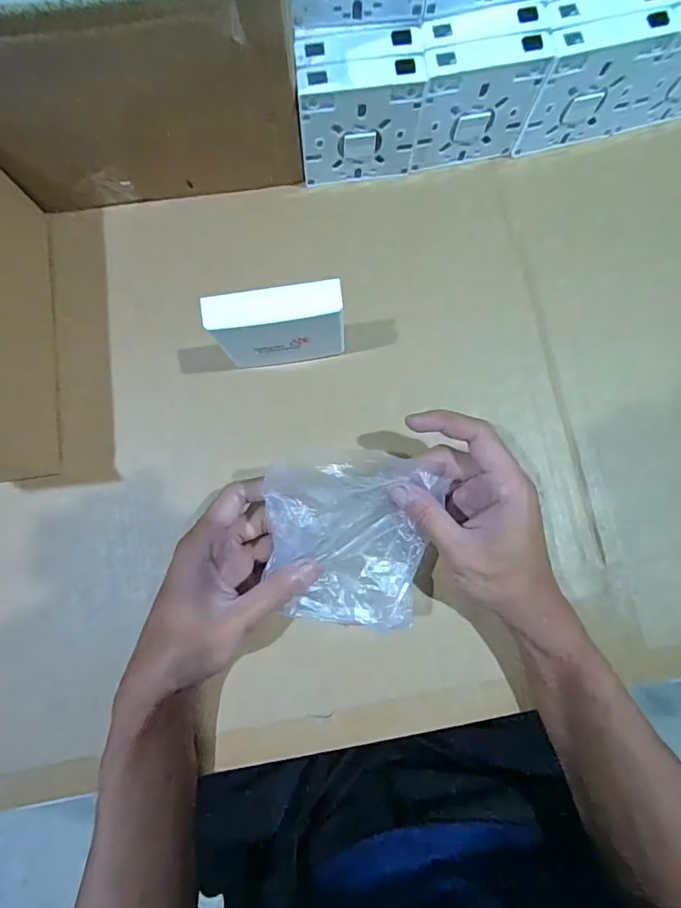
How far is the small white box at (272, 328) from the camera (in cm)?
32.3
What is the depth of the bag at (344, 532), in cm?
29.3
